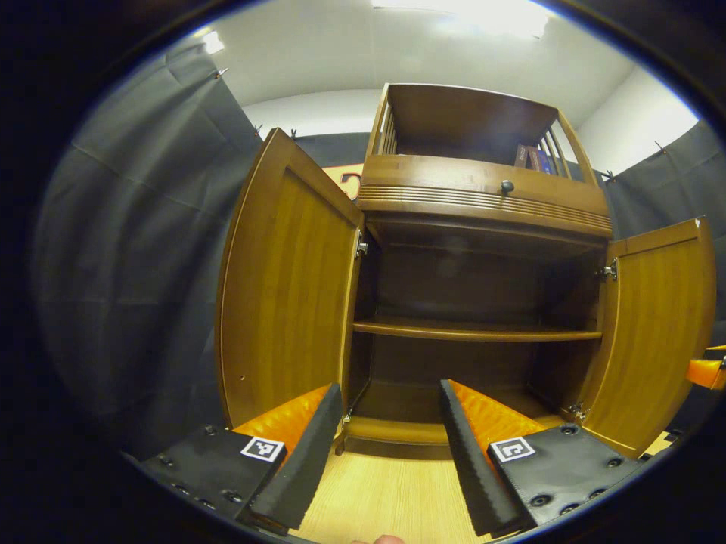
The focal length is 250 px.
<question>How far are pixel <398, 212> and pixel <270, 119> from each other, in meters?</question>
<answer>Approx. 1.979 meters</answer>
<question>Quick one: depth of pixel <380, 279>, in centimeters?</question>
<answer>Approx. 78.7 centimeters</answer>
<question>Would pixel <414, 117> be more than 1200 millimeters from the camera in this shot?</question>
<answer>No</answer>
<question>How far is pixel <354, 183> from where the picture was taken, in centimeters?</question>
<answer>Approx. 103.7 centimeters</answer>
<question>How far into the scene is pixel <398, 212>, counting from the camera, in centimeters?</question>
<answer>Approx. 43.4 centimeters</answer>
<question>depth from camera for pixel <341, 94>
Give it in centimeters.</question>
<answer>Approx. 150.0 centimeters</answer>
